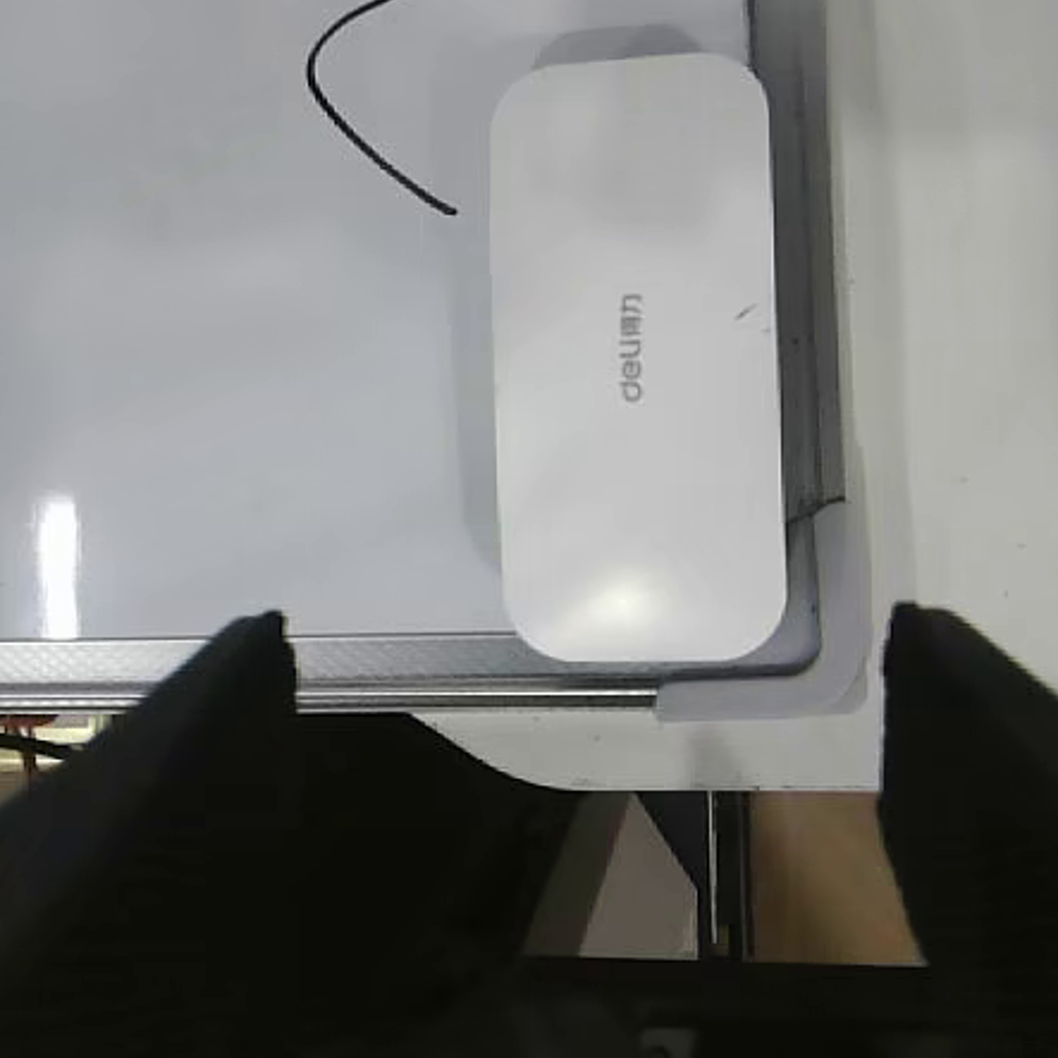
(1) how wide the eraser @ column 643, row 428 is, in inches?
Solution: Roughly 2.3 inches.
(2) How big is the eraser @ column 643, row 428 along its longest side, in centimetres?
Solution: It measures roughly 12.9 centimetres.
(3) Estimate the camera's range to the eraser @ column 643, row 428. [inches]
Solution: Close to 9.5 inches.
